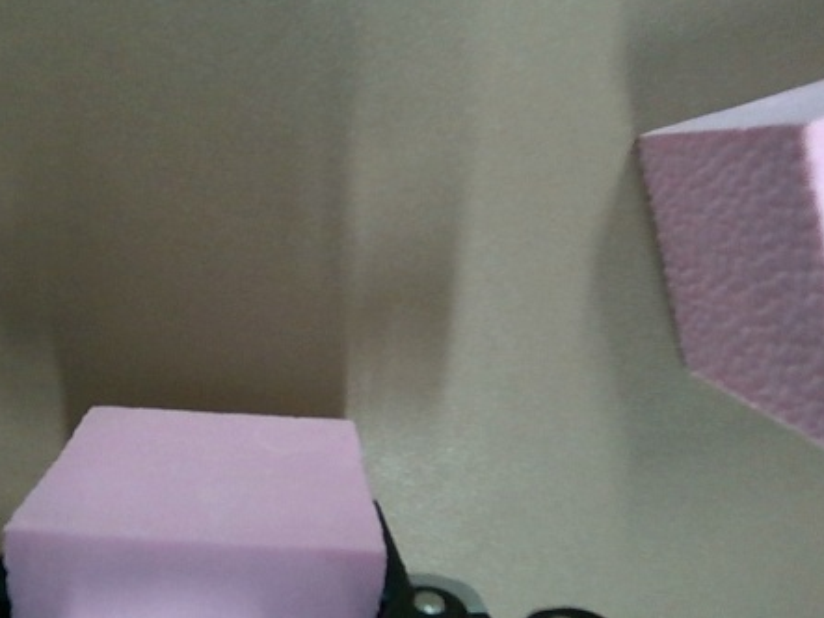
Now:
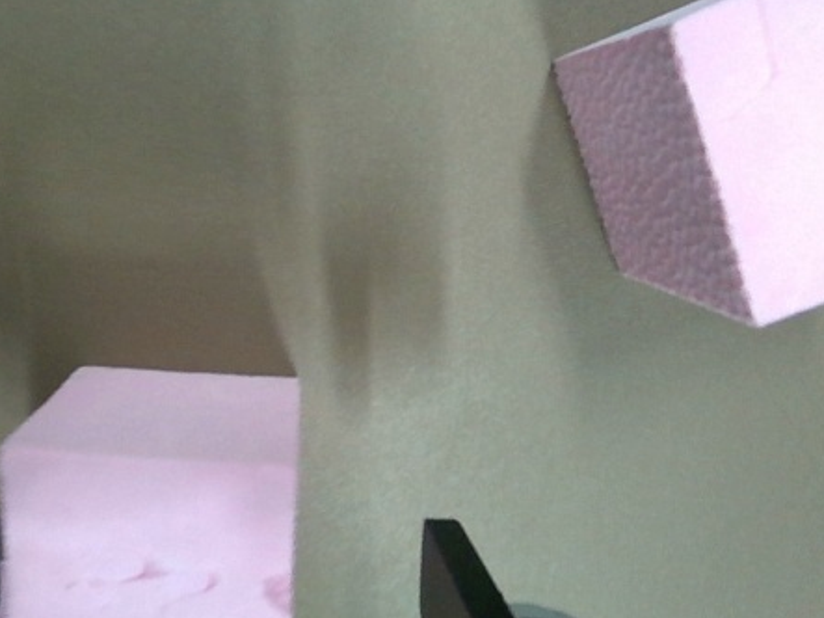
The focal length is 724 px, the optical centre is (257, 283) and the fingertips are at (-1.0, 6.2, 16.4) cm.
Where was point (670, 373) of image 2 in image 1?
[732, 483]
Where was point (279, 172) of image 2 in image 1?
[329, 225]
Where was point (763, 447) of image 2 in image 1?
out of view
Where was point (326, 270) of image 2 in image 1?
[367, 335]
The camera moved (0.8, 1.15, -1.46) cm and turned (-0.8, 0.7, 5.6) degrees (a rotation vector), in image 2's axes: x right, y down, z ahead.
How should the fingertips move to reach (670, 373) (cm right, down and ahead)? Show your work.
Same point in image 1: (732, 483)
Lens distortion: small
Corrected for the turn = (732, 483) rotated by (0.8, -0.7, -5.6) degrees = (734, 424)
Parallax in x = 734 − 670 = 64 px
Pixels from centre = 734 − 257 = 477 px
Depth = (focal length × move right − pixels from centre × move ahead) / parallax = (724 × 0.8 − 477 × (-1.46)) / 64 = (579.2 − (-696.42)) / 64 = 1275.62 / 64 = 19.9 cm
Right of the camera ≈ 11.5 cm
Down from the camera ≈ 2.5 cm
From the fingertips = (right, down, depth) − fingertips = (11.5, 2.5, 19.9) − (-1.0, 6.2, 16.4) = (12.5, -3.7, 3.5) cm
Is that point where the fingertips would close? no
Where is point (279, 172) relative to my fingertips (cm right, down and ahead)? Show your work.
Same point in image 1: (329, 225)
Lens distortion: small
Corrected for the turn = (329, 225) rotated by (0.8, -0.7, -5.6) degrees = (314, 209)
Parallax in y = 209 − 172 = 37 px
Pixels from centre = 209 − 283 = -74 px
Depth = (focal length × move down − pixels from centre × move ahead) / parallax = (724 × 1.15 − (-74) × (-1.46)) / 37 = (832.6 − 108.04) / 37 = 724.56 / 37 = 19.6 cm
Right of the camera = (x − centre x) × depth / focal length = (279 − 257) × 19.6 / 724 = 0.6 cm
Down from the camera = (y − centre y) × depth / focal length = (172 − 283) × 19.6 / 724 = -3.0 cm
From the fingertips = (right, down, depth) − fingertips = (0.6, -3.0, 19.6) − (-1.0, 6.2, 16.4) = (1.6, -9.2, 3.2) cm
Is that point where the fingertips would close? no
